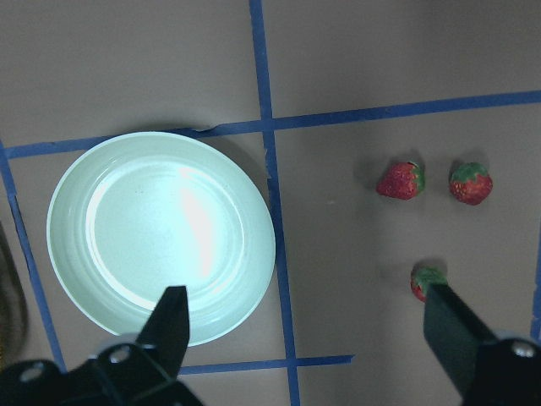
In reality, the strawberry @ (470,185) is 3.2 centimetres wide.
